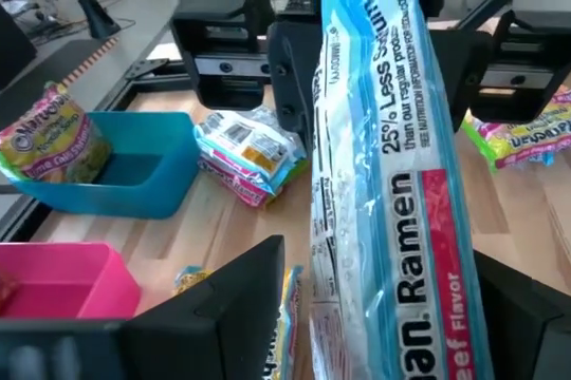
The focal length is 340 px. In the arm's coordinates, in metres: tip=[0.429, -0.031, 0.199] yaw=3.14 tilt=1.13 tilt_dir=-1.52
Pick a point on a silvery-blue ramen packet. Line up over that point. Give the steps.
Silvery-blue ramen packet: at (398, 326)
Where the gripper would land: (362, 252)
Offset right in the picture ≈ 0.006 m
Offset up in the picture ≈ -0.036 m
Picture right, in the arm's axes = (cos(yaw), sin(yaw)) = (cos(3.14), sin(3.14)) = (-1.000, 0.002)
Picture up, in the arm's axes = (-sin(yaw), cos(yaw)) = (-0.002, -1.000)
Move = offset right * picture right + offset up * picture up = 0.006 * (-1.000, 0.002) + (-0.036) * (-0.002, -1.000) = (-0.006, 0.036) m
Target = tip + move = (0.429, -0.031) + (-0.006, 0.036) = (0.423, 0.005) m
Distance to move = sqrt((-0.006)^2 + 0.036^2) = 0.036 m
Lined up before moving (within 0.02 m)? 0.036 >= 0.02, so no
